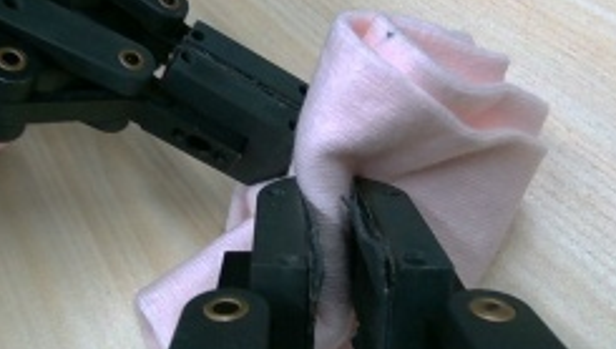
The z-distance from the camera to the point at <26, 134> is 181 millimeters.
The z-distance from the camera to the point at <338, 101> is 83 millimeters.
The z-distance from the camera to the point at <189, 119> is 115 millimeters.
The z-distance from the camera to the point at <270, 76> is 122 millimeters.
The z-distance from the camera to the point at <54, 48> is 98 millimeters.
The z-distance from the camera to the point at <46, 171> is 171 millimeters.
